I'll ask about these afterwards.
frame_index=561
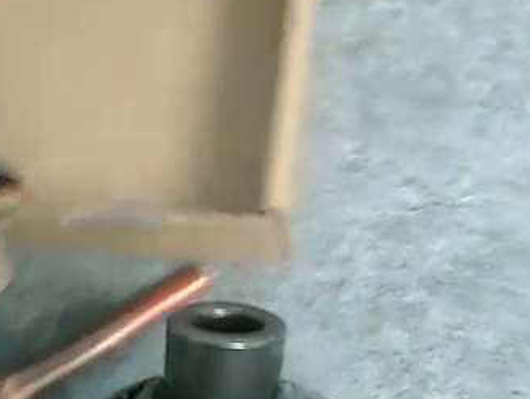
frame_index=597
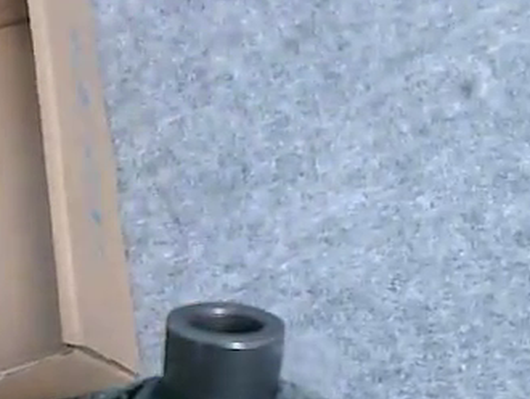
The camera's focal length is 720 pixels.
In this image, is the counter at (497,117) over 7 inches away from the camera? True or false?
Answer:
True.
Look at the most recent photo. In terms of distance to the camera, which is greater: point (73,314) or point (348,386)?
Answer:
Point (348,386).
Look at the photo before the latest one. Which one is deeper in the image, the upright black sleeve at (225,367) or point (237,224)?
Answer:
Point (237,224).
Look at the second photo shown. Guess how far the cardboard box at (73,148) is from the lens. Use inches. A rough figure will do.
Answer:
8 inches.
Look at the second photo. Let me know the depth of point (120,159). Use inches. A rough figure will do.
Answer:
10 inches.
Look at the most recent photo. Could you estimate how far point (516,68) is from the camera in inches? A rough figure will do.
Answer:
10 inches.
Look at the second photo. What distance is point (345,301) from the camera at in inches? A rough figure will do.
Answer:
9 inches.
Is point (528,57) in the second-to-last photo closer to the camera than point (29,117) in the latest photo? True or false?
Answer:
True.
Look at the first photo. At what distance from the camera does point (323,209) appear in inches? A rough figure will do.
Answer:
9 inches.
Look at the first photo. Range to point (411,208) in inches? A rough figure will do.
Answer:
9 inches.
